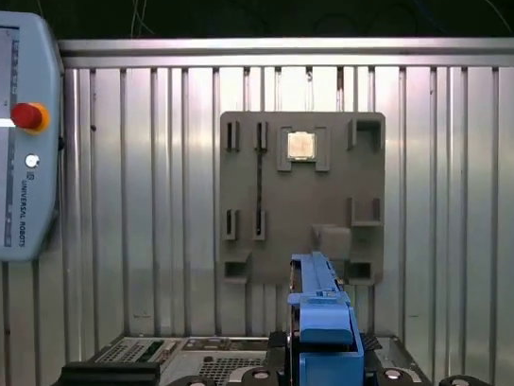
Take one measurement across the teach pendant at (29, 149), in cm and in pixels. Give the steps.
Physical span ≈ 29.0 cm
Opposite edges: (29, 13), (29, 259)
Span in pixels = 259 − 13 = 246 px
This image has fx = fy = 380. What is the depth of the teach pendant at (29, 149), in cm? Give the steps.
Depth = focal length × physical span / span in pixels = 380 × 29.0 / 246 = 44.8 cm
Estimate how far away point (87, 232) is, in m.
0.484
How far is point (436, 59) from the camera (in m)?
0.476
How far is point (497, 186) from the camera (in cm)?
47.9
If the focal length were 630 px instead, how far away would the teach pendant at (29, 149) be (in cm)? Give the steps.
Depth = focal length × physical span / span in pixels = 630 × 29.0 / 246 = 74.3 cm
